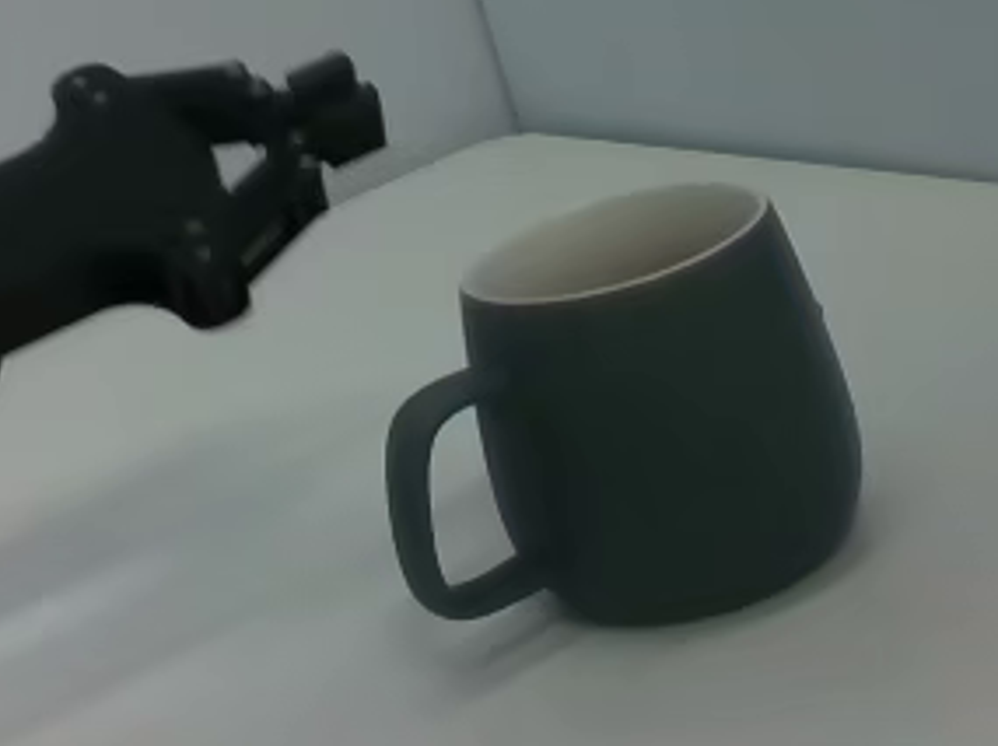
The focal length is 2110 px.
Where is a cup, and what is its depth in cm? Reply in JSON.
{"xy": [656, 390], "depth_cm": 49.7}
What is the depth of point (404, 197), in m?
0.972
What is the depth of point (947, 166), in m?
0.770
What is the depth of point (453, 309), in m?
0.798
